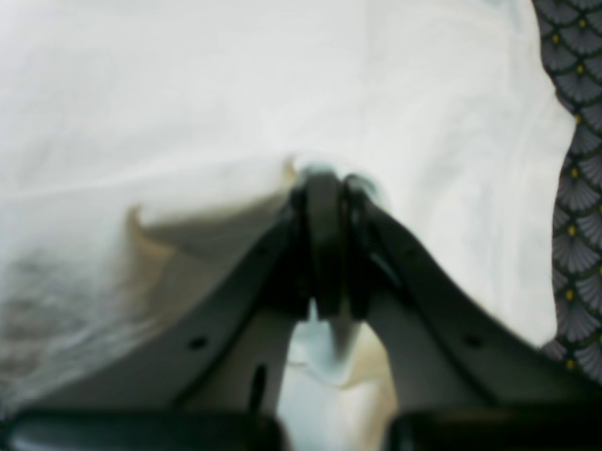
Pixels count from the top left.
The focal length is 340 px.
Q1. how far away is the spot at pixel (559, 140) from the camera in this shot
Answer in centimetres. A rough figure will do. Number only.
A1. 20

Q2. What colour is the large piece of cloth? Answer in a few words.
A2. white

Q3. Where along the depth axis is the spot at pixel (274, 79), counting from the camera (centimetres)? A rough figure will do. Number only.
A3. 22

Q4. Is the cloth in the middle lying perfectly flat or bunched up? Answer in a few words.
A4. bunched up

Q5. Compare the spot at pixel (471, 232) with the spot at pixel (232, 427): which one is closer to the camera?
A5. spot at pixel (232, 427)

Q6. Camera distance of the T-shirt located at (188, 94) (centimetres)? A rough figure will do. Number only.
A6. 21

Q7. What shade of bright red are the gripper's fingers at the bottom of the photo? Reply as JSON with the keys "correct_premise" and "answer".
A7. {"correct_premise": false, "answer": "The gripper's fingers are black, not bright red."}

